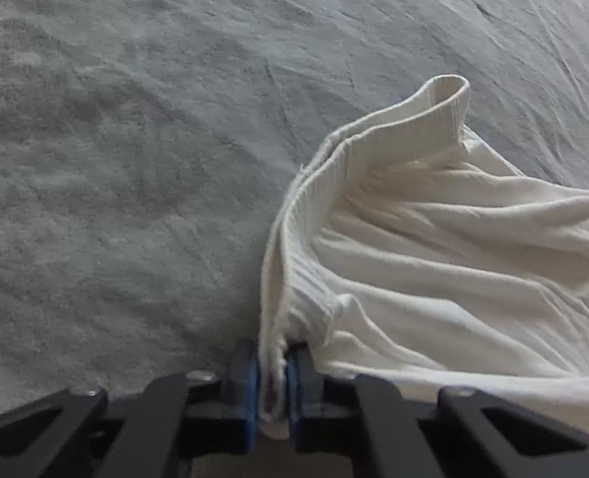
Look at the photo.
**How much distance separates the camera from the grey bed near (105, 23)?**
about 21.9 cm

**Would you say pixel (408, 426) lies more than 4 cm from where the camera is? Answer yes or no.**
yes

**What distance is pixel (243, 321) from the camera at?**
about 18.5 cm

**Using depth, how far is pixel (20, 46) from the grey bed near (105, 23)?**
about 4.3 cm

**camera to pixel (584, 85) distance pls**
about 46.0 cm

